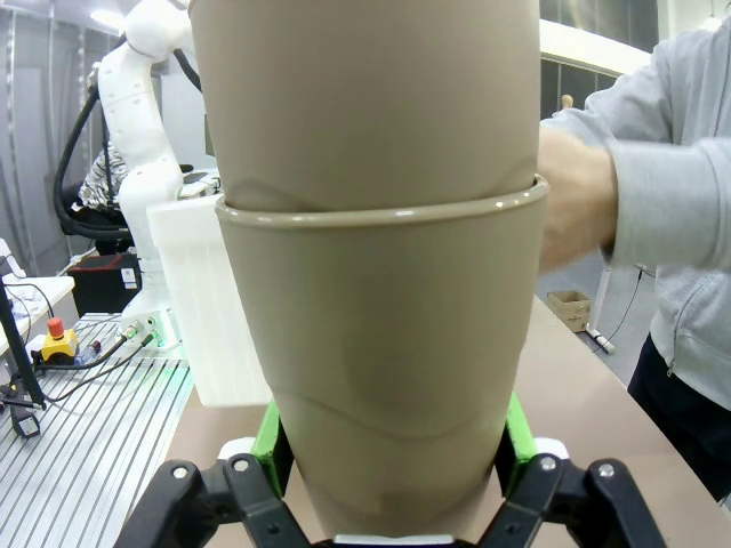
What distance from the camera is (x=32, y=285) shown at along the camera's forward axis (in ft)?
2.82

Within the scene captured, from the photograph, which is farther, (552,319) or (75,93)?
(75,93)

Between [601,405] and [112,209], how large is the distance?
2.83 metres

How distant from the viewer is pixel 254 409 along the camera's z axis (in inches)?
19.17

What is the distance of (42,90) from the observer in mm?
2721

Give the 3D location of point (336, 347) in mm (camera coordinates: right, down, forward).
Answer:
(-5, 10, 73)

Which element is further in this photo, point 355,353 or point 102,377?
point 102,377

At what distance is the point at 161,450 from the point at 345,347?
648 mm

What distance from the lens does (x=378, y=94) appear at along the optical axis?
2.13 inches

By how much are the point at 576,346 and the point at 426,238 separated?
2.150 ft

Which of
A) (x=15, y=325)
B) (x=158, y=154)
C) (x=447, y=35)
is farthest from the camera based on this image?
(x=158, y=154)

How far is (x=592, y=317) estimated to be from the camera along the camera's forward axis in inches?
94.48

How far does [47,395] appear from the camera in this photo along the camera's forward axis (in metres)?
0.65

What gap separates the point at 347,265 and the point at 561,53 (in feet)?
22.30

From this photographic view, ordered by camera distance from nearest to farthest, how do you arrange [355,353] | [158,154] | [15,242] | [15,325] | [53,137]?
[355,353] < [15,325] < [158,154] < [15,242] < [53,137]

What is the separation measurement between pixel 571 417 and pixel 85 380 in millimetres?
886

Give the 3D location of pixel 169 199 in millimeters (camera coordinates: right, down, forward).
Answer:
(-380, -177, 726)

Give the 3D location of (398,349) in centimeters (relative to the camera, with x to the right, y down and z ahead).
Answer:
(0.6, 1.1, 7.2)

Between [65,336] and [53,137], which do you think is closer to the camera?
[65,336]

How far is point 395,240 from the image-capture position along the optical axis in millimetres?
62

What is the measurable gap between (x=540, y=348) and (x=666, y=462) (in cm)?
28.3

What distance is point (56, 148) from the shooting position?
3174mm

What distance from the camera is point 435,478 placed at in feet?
0.30
